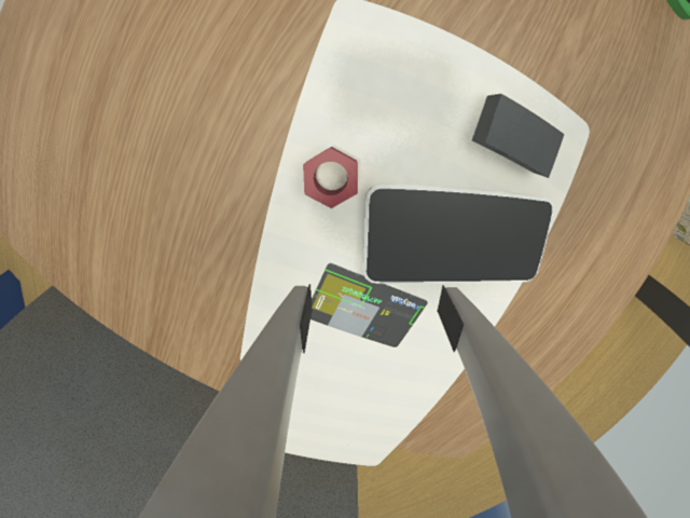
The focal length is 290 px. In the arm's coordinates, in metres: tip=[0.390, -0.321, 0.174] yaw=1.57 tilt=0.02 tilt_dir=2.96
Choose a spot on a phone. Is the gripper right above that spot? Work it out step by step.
Phone: pixel (453, 234)
Going straight down, the gripper lands at: (361, 206)
Offset right in the picture ~ 0.064 m
Offset up in the picture ~ -0.015 m
Picture right, in the arm's axes = (cos(yaw), sin(yaw)) = (cos(1.57), sin(1.57)) = (0.001, 1.000)
Picture up, in the arm's axes = (-sin(yaw), cos(yaw)) = (-1.000, 0.001)
Move = offset right * picture right + offset up * picture up = 0.064 * (0.001, 1.000) + (-0.015) * (-1.000, 0.001) = (0.015, 0.064) m
Goal = tip + move = (0.390, -0.321) + (0.015, 0.064) = (0.405, -0.257) m
Distance to move = sqrt(0.015**2 + 0.064**2) = 0.066 m
Lined up (within 0.02 m)? 0.066 >= 0.02, so no
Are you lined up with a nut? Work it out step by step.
Nut: pixel (327, 193)
Going straight down, the gripper lands at: (361, 206)
Offset right in the picture ~ -0.021 m
Offset up in the picture ~ 0.011 m
Picture right, in the arm's axes = (cos(yaw), sin(yaw)) = (cos(1.57), sin(1.57)) = (0.001, 1.000)
Picture up, in the arm's axes = (-sin(yaw), cos(yaw)) = (-1.000, 0.001)
Move = offset right * picture right + offset up * picture up = -0.021 * (0.001, 1.000) + 0.011 * (-1.000, 0.001) = (-0.011, -0.021) m
Goal = tip + move = (0.390, -0.321) + (-0.011, -0.021) = (0.379, -0.342) m
Distance to move = sqrt((-0.011)**2 + (-0.021)**2) = 0.024 m
Lined up (within 0.02 m)? 0.024 >= 0.02, so no
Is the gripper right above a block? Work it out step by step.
Block: pixel (518, 134)
Going straight down, the gripper lands at: (361, 206)
Offset right in the picture ~ 0.096 m
Offset up in the picture ~ 0.058 m
Picture right, in the arm's axes = (cos(yaw), sin(yaw)) = (cos(1.57), sin(1.57)) = (0.001, 1.000)
Picture up, in the arm's axes = (-sin(yaw), cos(yaw)) = (-1.000, 0.001)
Move = offset right * picture right + offset up * picture up = 0.096 * (0.001, 1.000) + 0.058 * (-1.000, 0.001) = (-0.058, 0.096) m
Goal = tip + move = (0.390, -0.321) + (-0.058, 0.096) = (0.332, -0.225) m
Distance to move = sqrt((-0.058)**2 + 0.096**2) = 0.112 m
Lined up (within 0.02 m)? 0.112 >= 0.02, so no
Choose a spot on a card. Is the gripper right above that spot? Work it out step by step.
Card: pixel (364, 307)
Going straight down, the gripper lands at: (361, 206)
Offset right in the picture ~ 0.006 m
Offset up in the picture ~ -0.080 m
Picture right, in the arm's axes = (cos(yaw), sin(yaw)) = (cos(1.57), sin(1.57)) = (0.001, 1.000)
Picture up, in the arm's axes = (-sin(yaw), cos(yaw)) = (-1.000, 0.001)
Move = offset right * picture right + offset up * picture up = 0.006 * (0.001, 1.000) + (-0.080) * (-1.000, 0.001) = (0.080, 0.006) m
Goal = tip + move = (0.390, -0.321) + (0.080, 0.006) = (0.470, -0.315) m
Distance to move = sqrt(0.080**2 + 0.006**2) = 0.080 m
Lined up (within 0.02 m)? 0.080 >= 0.02, so no
